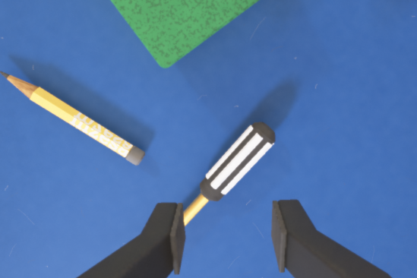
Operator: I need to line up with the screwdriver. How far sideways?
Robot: 0.3 cm right
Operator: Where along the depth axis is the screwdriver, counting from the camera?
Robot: 16.7 cm
